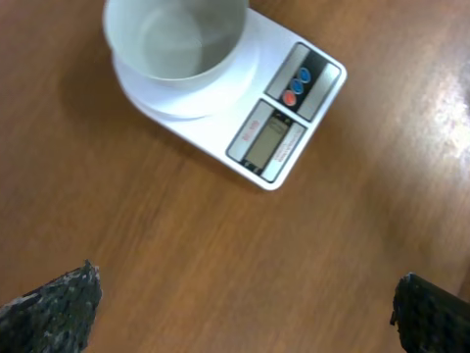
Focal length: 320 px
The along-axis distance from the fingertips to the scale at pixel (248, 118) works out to 23.8 cm.
